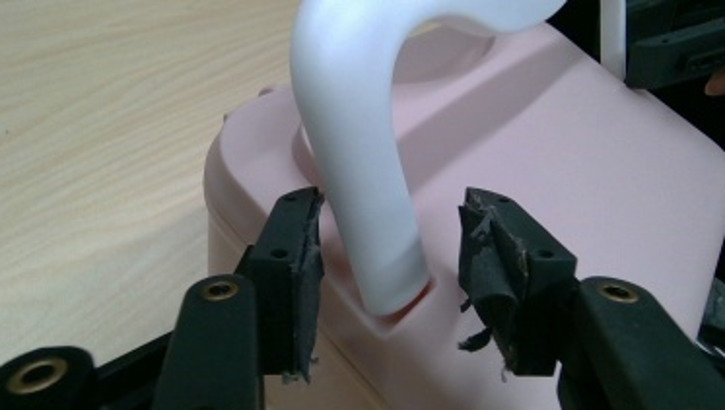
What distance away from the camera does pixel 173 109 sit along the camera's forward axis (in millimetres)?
314

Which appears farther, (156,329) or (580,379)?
(156,329)

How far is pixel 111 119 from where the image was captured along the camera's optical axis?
0.292m

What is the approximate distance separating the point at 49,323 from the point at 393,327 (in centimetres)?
20.7

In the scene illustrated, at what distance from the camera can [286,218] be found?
0.087 meters

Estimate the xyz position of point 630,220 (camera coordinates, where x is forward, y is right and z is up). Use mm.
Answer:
(155, 98, -6)

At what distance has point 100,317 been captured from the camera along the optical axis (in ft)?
0.719

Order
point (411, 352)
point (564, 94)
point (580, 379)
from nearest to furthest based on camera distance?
1. point (580, 379)
2. point (411, 352)
3. point (564, 94)

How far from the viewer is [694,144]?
20.3 cm

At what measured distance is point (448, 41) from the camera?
18.7 centimetres

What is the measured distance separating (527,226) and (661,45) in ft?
0.563

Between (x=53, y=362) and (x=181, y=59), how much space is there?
0.342 metres

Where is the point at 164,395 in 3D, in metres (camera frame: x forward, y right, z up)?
(0.049, -0.023, -0.022)

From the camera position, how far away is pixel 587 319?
0.065 meters

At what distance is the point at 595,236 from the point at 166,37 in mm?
361

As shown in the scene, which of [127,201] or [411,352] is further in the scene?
[127,201]

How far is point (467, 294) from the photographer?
0.305 ft

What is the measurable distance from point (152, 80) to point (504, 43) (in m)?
0.264

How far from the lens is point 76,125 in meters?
0.280

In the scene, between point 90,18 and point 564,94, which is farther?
point 90,18

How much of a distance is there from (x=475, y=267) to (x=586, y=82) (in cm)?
15.9

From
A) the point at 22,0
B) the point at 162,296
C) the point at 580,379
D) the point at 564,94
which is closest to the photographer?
the point at 580,379

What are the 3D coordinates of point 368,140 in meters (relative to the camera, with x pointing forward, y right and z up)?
(0.075, 0.001, 0.011)
